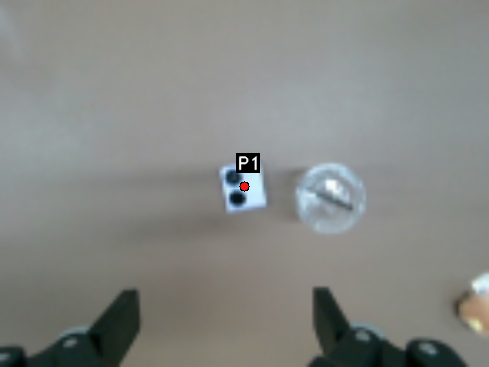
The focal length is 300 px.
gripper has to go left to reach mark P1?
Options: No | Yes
No

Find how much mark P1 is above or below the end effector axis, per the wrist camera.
up 10 millimeters

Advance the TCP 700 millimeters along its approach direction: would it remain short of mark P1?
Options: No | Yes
No

